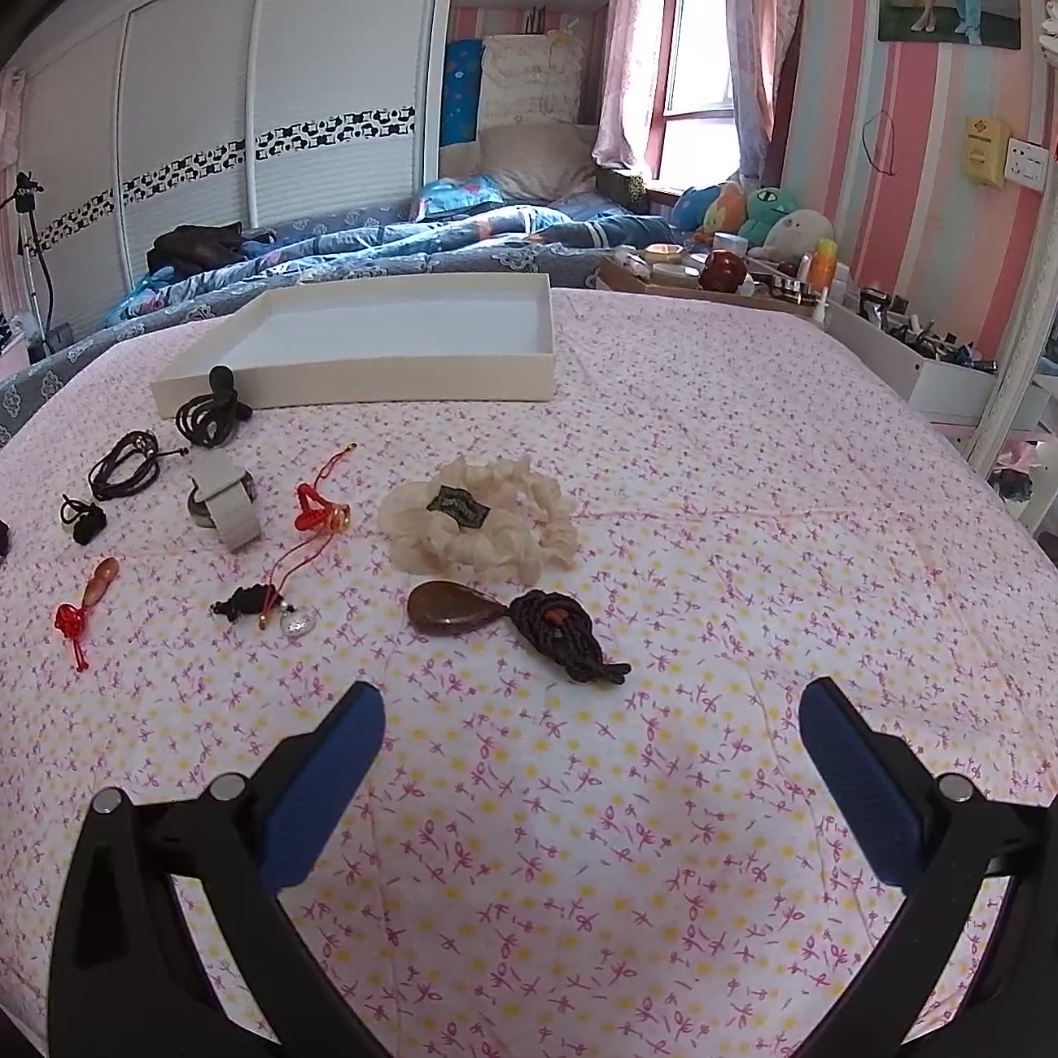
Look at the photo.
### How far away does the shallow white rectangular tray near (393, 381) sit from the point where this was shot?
approximately 0.301 meters

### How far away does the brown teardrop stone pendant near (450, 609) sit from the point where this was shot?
approximately 0.187 meters

